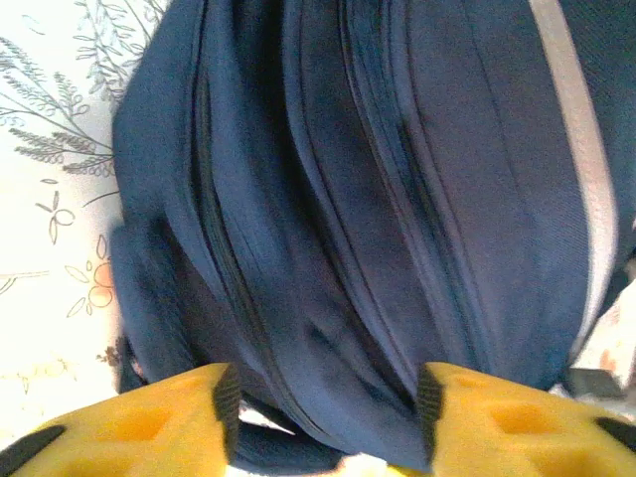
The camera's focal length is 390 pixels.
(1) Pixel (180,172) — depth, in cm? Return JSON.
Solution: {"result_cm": 14.0}
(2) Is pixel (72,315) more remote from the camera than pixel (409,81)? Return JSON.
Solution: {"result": true}
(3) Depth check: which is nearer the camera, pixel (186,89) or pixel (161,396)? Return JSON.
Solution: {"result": "pixel (161,396)"}
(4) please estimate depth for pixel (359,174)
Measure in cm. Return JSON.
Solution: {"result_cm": 13.0}
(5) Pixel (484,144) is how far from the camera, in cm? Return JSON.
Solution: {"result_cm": 13.1}
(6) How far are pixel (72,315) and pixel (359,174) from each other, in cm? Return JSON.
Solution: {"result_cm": 13.4}
